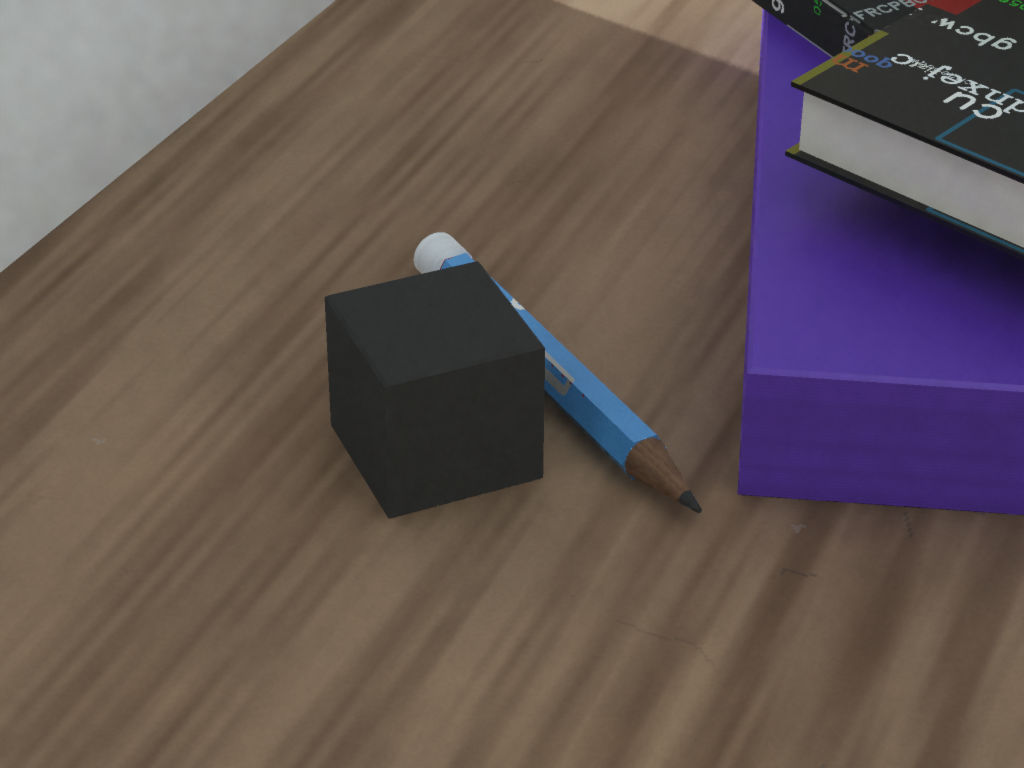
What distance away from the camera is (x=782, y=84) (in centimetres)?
46.5

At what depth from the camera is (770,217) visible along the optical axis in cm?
42.5

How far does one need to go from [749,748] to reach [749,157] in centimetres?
17.4

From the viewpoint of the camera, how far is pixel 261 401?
0.42 m

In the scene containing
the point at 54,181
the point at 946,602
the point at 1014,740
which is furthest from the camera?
the point at 54,181

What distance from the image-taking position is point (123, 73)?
0.48m

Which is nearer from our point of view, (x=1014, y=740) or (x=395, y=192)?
(x=1014, y=740)

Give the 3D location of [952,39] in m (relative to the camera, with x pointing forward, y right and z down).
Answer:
(0.425, 0.079, -0.062)

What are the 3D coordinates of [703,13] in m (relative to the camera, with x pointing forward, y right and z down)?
(0.548, 0.044, -0.085)

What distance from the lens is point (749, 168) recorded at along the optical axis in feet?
1.61

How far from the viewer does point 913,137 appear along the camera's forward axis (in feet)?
1.31

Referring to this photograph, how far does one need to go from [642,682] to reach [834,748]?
3.1 centimetres

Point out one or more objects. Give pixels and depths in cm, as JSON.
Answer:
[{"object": "block", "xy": [435, 388], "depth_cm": 38.5}]

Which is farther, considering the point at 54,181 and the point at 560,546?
the point at 54,181

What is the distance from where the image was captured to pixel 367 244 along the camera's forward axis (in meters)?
0.47

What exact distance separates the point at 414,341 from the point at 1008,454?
10.0 cm

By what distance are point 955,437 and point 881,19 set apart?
108 millimetres

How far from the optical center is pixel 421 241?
1.485 feet
